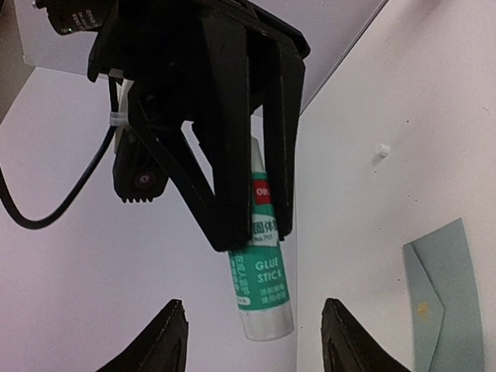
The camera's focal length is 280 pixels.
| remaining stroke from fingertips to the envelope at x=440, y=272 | 15.4 centimeters. |
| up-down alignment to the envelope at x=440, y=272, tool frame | Down 16.6 centimeters. |
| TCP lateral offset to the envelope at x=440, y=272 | Right 24.4 centimeters. |
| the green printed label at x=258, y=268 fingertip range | 2.0 centimeters. |
